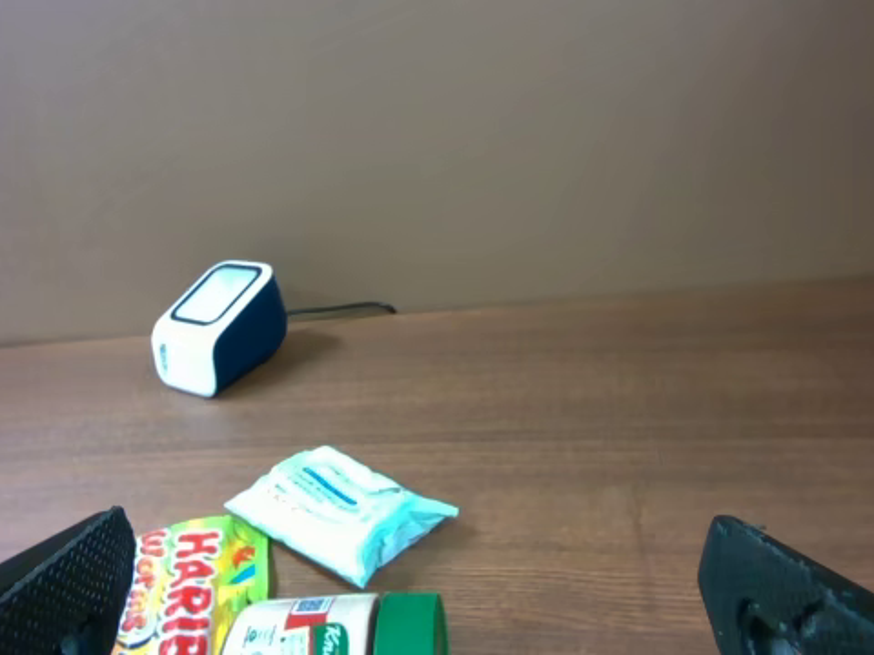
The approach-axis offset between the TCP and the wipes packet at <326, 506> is 7.8 in.
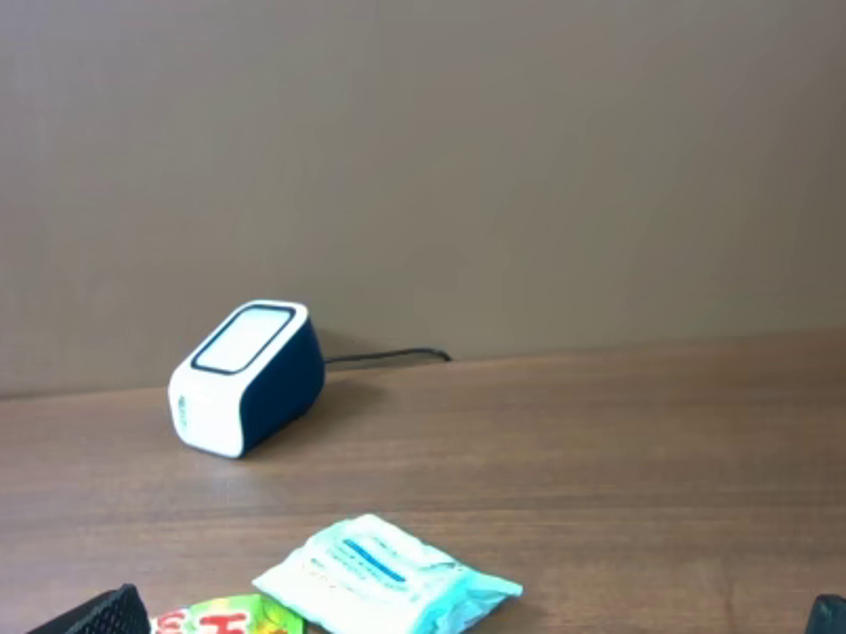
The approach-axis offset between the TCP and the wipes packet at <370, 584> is 7.8 in.
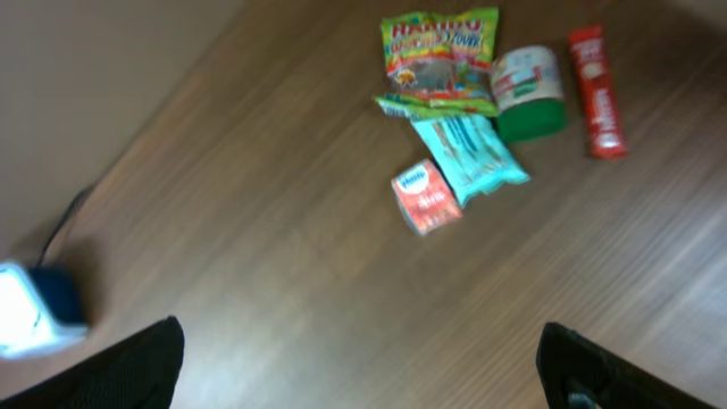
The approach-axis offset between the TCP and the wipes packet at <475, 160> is 12.8 in.
